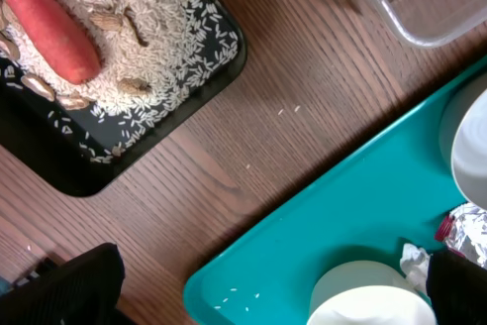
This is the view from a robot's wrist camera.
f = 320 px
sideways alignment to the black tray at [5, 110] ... 20.5 cm left
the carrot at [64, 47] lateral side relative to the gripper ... Left
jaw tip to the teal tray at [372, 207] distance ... 21.9 cm
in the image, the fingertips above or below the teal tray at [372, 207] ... Below
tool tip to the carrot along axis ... 14.7 cm
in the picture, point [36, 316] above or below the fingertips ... Below
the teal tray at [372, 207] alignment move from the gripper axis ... 8.8 cm right and 10.7 cm down
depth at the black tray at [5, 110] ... 24.1 cm
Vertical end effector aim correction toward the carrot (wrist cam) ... Up
